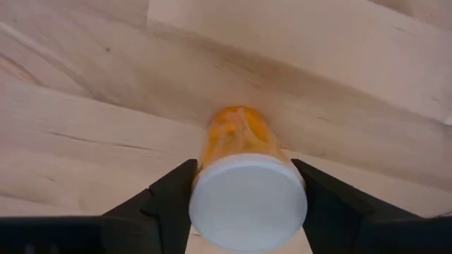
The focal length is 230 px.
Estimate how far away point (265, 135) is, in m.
0.11
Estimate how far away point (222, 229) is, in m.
0.09
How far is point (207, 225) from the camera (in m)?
0.09
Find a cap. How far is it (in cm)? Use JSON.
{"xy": [248, 202], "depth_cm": 8.2}
